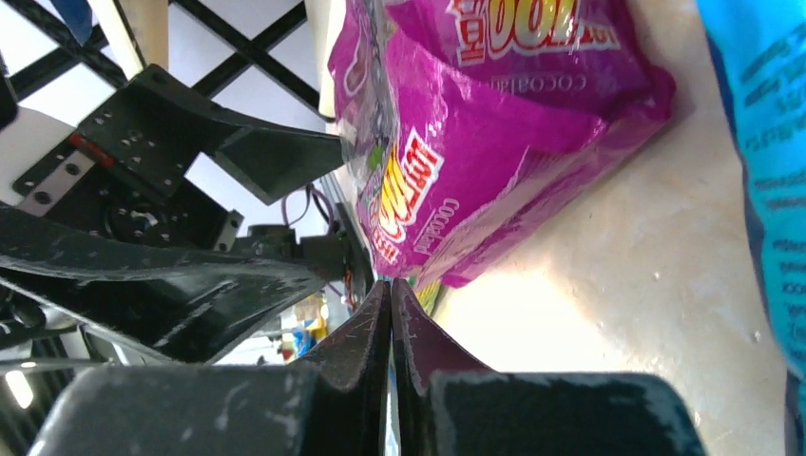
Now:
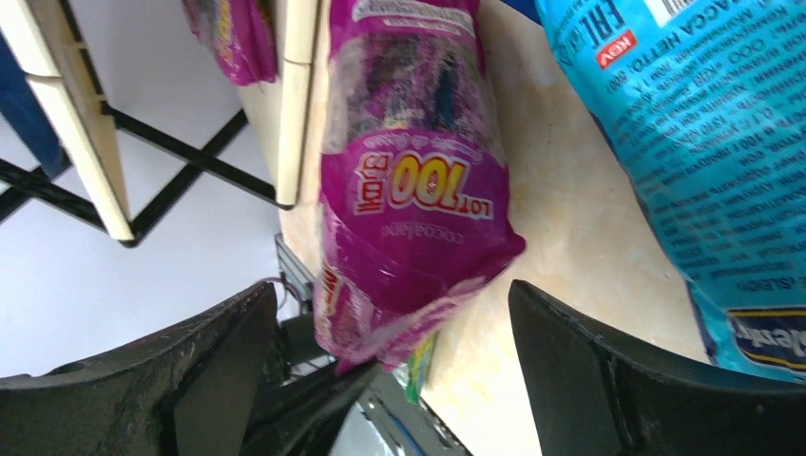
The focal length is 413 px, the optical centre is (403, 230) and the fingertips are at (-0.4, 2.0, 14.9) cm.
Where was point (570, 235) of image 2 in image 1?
[620, 231]
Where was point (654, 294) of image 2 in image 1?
[720, 354]
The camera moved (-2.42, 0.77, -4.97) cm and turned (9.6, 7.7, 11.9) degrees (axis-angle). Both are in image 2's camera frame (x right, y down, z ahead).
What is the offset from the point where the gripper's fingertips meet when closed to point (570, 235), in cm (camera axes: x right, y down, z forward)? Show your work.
In image 1: (620, 231)
Lens distortion: small
Corrected for the turn = (620, 231) rotated by (-9.6, -7.7, -11.9) degrees = (558, 261)
Parallax in y = 261 - 235 = 26 px
Pixels from centre = 261 - 230 = 31 px
Depth = (focal length * move down - pixels from centre * move ahead) / parallax = (413 * 0.77 - 31 * (-4.97)) / 26 = (318.01 - (-154.07)) / 26 = 472.08 / 26 = 18.2 cm
Right of the camera = (x - centre x) * depth / focal length = (570 - 403) * 18.2 / 413 = 7.4 cm
Down from the camera = (y - centre y) * depth / focal length = (235 - 230) * 18.2 / 413 = 0.2 cm
Offset = (right, down, depth) - fingertips = (7.4, 0.2, 18.2) - (-0.4, 2.0, 14.9) = (7.8, -1.8, 3.3) cm
Between the fingers? no
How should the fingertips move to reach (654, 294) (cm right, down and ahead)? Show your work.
In image 1: (720, 354)
Lens distortion: small
Corrected for the turn = (720, 354) rotated by (-9.6, -7.7, -11.9) degrees = (677, 356)
Parallax in y = 356 - 294 = 62 px
Pixels from centre = 356 - 230 = 126 px
Depth = (focal length * move down - pixels from centre * move ahead) / parallax = (413 * 0.77 - 126 * (-4.97)) / 62 = (318.01 - (-626.22)) / 62 = 944.23 / 62 = 15.2 cm
Right of the camera ≈ 9.4 cm
Down from the camera ≈ 2.4 cm
Offset = (right, down, depth) - fingertips = (9.4, 2.4, 15.2) - (-0.4, 2.0, 14.9) = (9.8, 0.4, 0.3) cm
Between the fingers? no
